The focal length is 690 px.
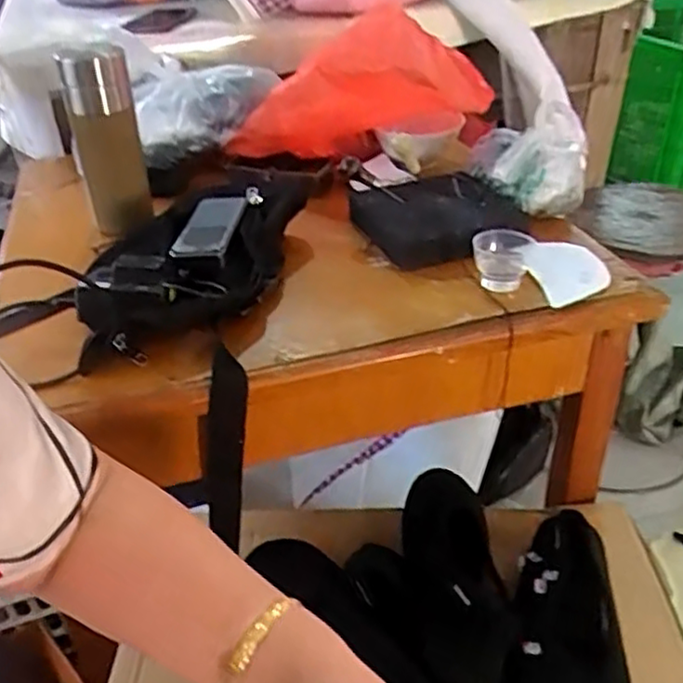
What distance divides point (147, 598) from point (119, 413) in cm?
21.5

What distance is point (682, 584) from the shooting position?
104.0cm

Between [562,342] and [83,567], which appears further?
[562,342]

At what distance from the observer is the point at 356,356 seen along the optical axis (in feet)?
1.906

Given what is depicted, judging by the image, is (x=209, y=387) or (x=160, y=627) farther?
(x=209, y=387)

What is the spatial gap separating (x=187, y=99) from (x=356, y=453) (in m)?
0.581

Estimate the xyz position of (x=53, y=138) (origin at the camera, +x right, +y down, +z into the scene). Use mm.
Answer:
(-423, -298, 1018)

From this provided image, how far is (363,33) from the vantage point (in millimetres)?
904

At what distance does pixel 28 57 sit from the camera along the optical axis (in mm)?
971

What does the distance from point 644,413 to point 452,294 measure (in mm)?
735

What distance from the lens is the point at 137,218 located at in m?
0.787

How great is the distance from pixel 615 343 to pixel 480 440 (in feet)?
1.362

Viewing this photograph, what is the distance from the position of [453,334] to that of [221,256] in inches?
8.92

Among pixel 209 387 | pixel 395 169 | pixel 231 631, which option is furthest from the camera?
pixel 395 169

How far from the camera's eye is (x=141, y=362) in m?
0.586

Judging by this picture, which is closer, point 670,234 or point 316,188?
point 316,188

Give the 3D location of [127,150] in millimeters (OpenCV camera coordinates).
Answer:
(-237, -212, 768)

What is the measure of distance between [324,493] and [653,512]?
54.3cm

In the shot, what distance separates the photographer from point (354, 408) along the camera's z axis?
2.071ft

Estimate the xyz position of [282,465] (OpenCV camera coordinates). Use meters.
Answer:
(-0.100, 0.208, 1.166)

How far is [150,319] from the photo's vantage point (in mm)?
573

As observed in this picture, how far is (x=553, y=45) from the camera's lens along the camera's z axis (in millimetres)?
1131

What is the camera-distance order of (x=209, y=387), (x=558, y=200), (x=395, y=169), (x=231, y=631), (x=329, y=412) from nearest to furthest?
(x=231, y=631) < (x=209, y=387) < (x=329, y=412) < (x=558, y=200) < (x=395, y=169)
